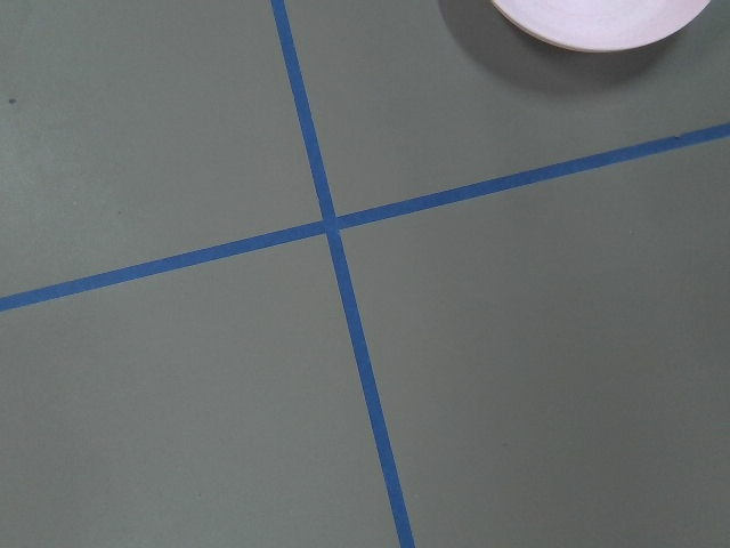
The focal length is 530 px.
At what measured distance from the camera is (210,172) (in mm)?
399

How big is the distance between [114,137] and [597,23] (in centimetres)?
37.4

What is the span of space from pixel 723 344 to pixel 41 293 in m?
0.504

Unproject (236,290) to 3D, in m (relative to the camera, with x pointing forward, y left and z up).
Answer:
(0.392, 0.095, -0.011)

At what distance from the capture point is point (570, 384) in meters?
0.384

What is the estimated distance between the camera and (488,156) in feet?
1.303

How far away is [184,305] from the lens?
392 mm

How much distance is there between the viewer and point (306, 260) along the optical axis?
393mm

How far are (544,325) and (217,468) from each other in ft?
0.850

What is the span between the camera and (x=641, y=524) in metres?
0.375

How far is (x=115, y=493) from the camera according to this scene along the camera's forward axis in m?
0.382

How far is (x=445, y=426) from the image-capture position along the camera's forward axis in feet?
1.255

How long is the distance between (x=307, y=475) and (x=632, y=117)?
0.359m

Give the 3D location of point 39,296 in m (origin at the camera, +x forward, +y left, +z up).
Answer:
(0.394, 0.243, -0.015)

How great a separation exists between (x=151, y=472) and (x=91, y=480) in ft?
0.144

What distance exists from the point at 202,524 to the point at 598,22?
18.53 inches

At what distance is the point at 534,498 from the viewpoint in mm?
378

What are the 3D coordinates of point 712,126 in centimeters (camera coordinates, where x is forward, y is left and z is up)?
(39.7, -26.1, 11.3)
